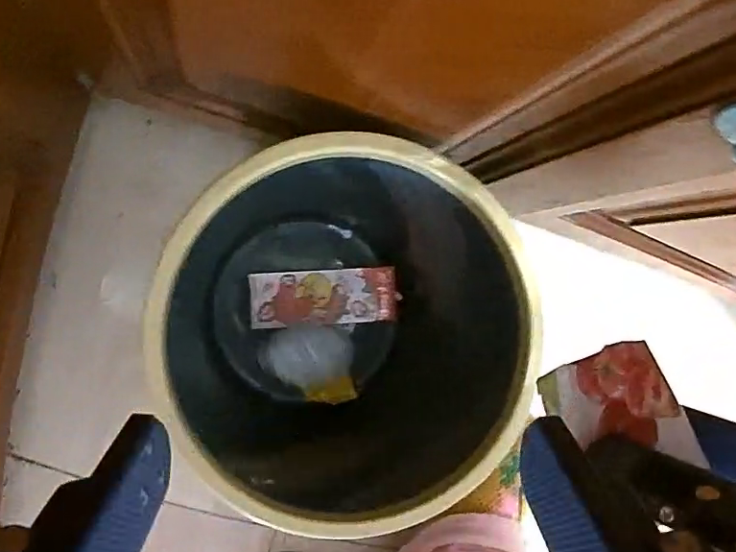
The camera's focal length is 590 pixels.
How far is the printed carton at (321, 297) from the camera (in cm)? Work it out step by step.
True size ≈ 13.8 cm
Opposite edges: (251, 302), (398, 293)
Size in the image = √((398 - 251)² + (302 - 293)²) = 147 px
Depth = focal length × true size / size in the image = 590 × 13.8 / 147 = 55.4 cm
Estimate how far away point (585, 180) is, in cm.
31.3
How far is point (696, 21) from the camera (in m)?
0.152
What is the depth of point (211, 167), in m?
0.536
